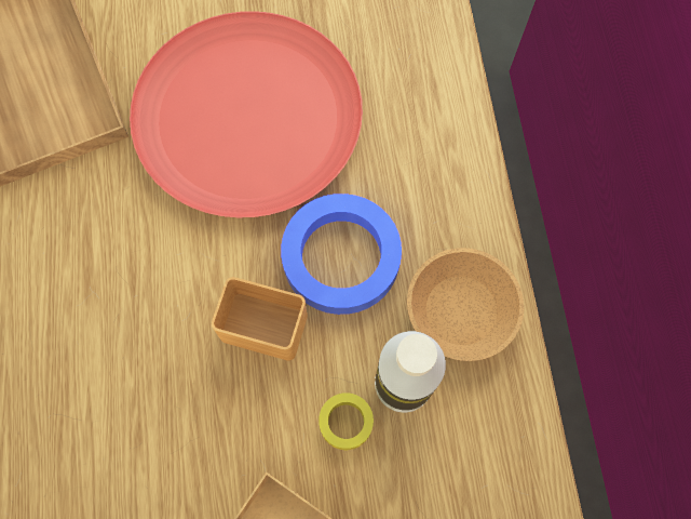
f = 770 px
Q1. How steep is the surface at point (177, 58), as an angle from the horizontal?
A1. 24°

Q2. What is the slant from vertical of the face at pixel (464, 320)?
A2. 90°

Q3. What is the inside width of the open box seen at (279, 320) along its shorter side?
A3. 1.8 inches

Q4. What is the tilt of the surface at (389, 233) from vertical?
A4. 90°

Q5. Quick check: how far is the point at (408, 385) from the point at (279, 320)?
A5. 6.7 inches

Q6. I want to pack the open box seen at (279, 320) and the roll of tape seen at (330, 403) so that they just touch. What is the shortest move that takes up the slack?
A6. 2.0 inches

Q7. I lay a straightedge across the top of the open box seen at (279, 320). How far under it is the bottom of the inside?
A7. 1.9 inches

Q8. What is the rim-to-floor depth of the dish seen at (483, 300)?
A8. 1.0 inches

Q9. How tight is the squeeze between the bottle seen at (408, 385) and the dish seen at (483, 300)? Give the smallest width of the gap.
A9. 0.3 inches

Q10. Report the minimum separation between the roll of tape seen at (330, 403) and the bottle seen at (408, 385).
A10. 0.5 inches

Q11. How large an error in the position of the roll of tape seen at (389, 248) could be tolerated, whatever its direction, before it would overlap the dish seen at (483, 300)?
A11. 0.6 inches

